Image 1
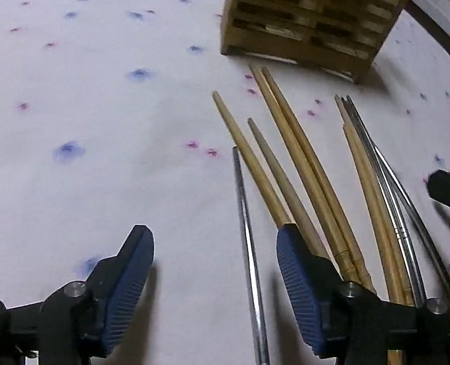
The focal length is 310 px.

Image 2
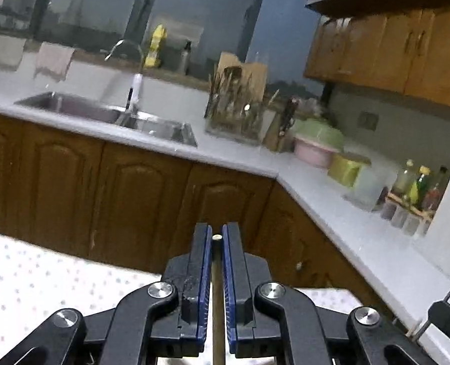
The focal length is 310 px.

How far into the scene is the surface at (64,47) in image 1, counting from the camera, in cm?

20.6

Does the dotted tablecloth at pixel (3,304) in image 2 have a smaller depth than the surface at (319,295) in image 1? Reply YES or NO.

NO

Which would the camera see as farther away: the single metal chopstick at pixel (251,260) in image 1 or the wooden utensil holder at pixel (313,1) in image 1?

wooden utensil holder

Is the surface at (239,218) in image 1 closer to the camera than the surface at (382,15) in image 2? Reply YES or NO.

YES

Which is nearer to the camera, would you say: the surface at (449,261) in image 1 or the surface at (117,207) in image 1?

surface at (117,207) in image 1

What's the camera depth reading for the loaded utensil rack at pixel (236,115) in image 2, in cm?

153.4

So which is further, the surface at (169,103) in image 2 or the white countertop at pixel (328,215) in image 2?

surface at (169,103) in image 2

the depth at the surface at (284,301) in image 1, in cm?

14.3

